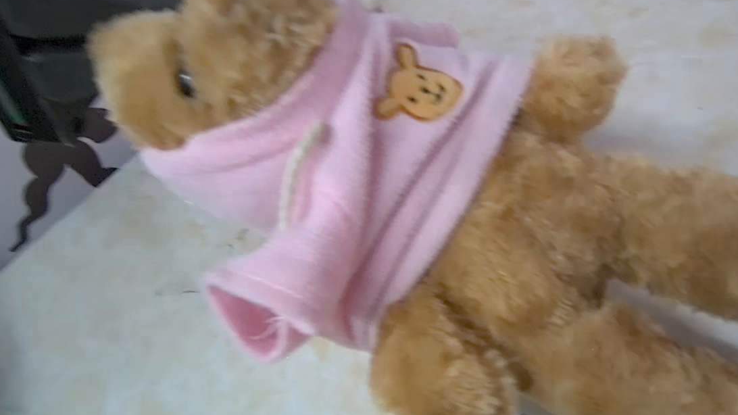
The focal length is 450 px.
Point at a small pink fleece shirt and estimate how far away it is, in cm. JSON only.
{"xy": [335, 155], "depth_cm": 15.4}
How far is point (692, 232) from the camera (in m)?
0.140
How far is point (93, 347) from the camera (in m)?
0.383
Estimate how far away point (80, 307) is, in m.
0.425
